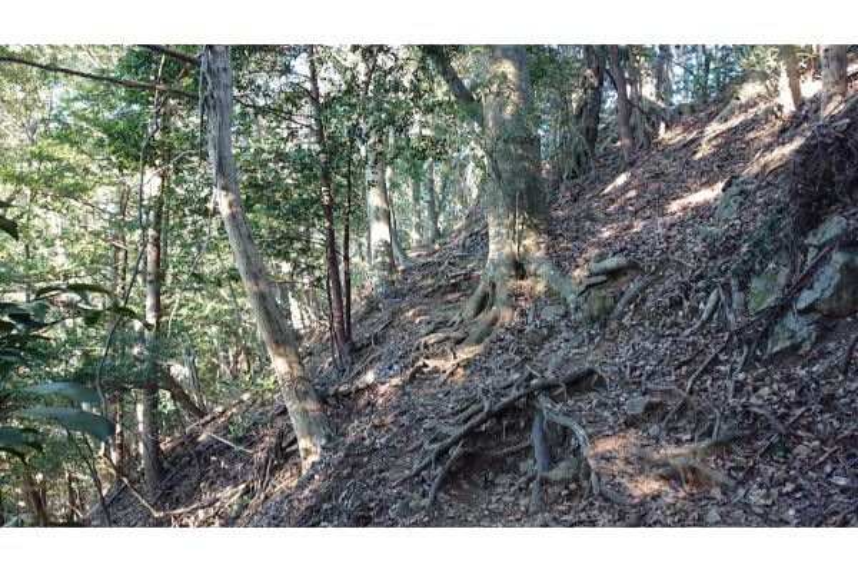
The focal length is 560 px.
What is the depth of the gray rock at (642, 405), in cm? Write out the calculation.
Opposite edges: (624, 412), (660, 401)
Real size: about 25.2 cm
Apparent size = sqrt((660 - 624)^2 + (412 - 401)^2) = 38 px
Depth = focal length * real size / apparent size = 560 * 25.2 / 38 = 371.4 cm
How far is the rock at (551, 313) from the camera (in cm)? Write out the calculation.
Opposite edges: (540, 312), (565, 312)
Real size: about 24.2 cm
Apparent size = 565 - 540 = 25 px
Depth = focal length * real size / apparent size = 560 * 24.2 / 25 = 542.1 cm
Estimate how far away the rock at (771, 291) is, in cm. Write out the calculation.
Opposite edges: (775, 264), (752, 313)
Real size: about 37.2 cm
Apparent size = sqrt((775 - 752)^2 + (313 - 264)^2) = 54 px
Depth = focal length * real size / apparent size = 560 * 37.2 / 54 = 385.8 cm
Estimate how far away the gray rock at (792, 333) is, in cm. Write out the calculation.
Opposite edges: (770, 333), (818, 333)
Real size: about 29.9 cm
Apparent size = 818 - 770 = 48 px
Depth = focal length * real size / apparent size = 560 * 29.9 / 48 = 348.8 cm
